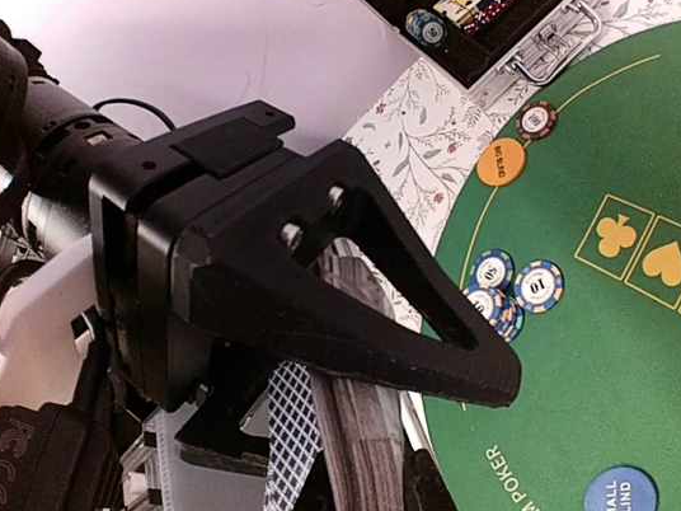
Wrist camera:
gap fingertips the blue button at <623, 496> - 22.2 cm
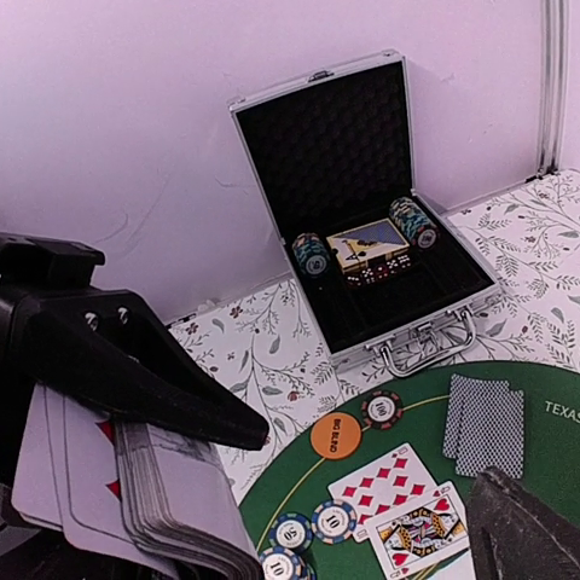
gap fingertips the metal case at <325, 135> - 43.8 cm
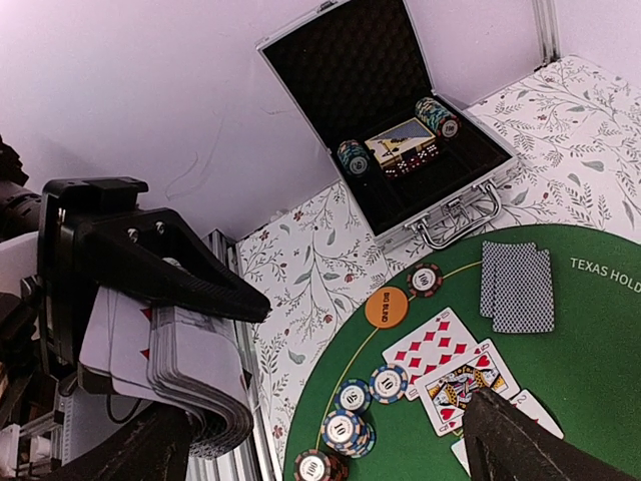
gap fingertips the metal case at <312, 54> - 42.6 cm
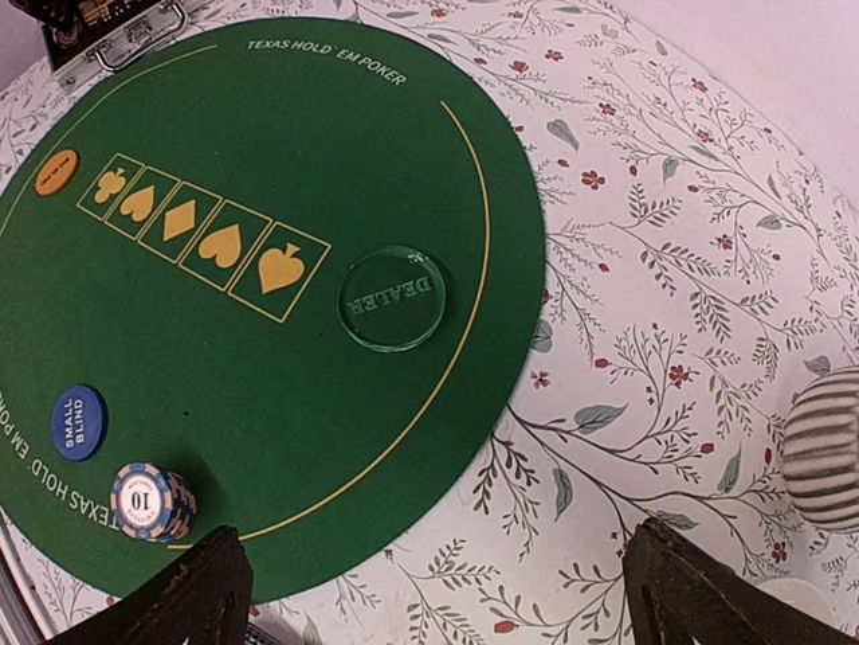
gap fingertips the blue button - 25.6 cm
